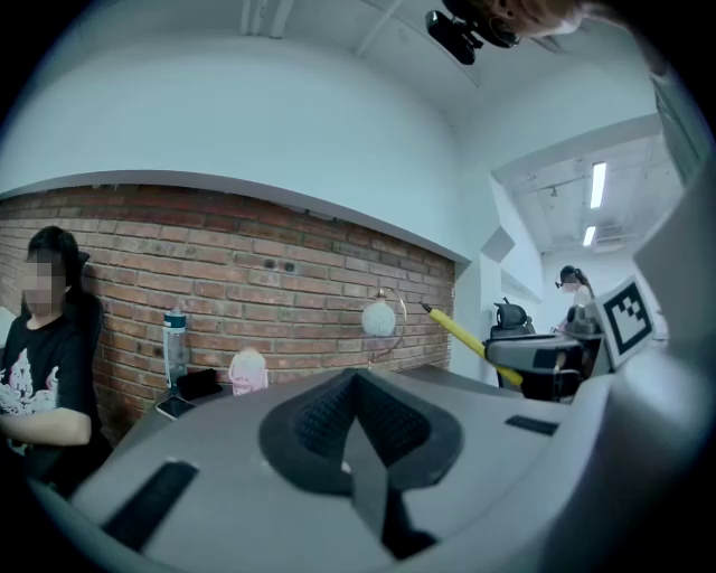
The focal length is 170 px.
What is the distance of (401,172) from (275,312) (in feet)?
2.719

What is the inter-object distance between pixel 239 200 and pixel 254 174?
0.149 m

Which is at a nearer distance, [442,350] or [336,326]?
[336,326]

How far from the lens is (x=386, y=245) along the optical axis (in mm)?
814

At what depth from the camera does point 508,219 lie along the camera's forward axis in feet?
3.053

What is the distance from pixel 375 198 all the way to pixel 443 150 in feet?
3.102

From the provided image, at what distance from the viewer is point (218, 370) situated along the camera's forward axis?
447 millimetres

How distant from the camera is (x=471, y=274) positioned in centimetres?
97.6

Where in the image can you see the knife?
(470, 339)

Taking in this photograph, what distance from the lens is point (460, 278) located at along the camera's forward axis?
104.5 centimetres

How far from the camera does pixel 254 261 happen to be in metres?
0.537

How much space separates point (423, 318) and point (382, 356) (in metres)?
0.332

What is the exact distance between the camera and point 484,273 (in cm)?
94.8

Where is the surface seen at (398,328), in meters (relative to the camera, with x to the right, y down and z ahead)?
(0.210, 0.212, 0.819)

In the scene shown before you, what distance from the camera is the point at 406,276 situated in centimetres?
86.3

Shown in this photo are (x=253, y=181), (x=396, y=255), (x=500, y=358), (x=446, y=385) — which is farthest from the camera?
(x=396, y=255)

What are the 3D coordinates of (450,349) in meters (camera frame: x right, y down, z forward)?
(0.636, 0.434, 1.028)

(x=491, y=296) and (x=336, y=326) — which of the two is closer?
(x=336, y=326)
